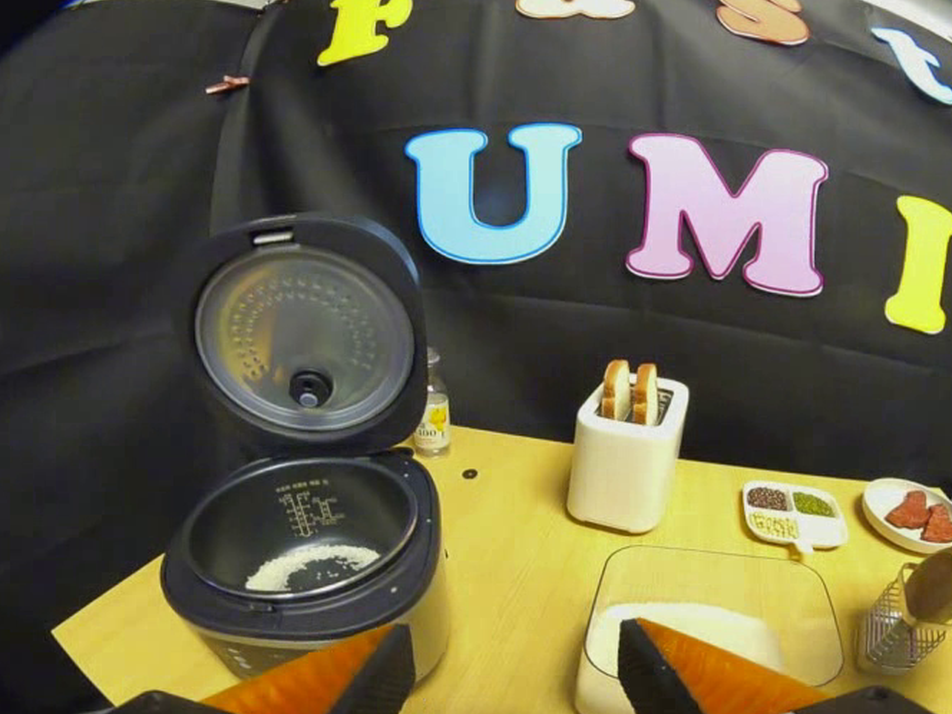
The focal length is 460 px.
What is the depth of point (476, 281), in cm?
80.7
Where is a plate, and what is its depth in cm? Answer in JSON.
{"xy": [881, 499], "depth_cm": 57.4}
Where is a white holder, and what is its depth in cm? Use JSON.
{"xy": [625, 452], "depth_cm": 52.7}
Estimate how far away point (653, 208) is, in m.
0.69
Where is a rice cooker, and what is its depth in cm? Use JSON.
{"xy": [307, 552], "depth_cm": 44.0}
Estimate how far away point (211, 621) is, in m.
0.23
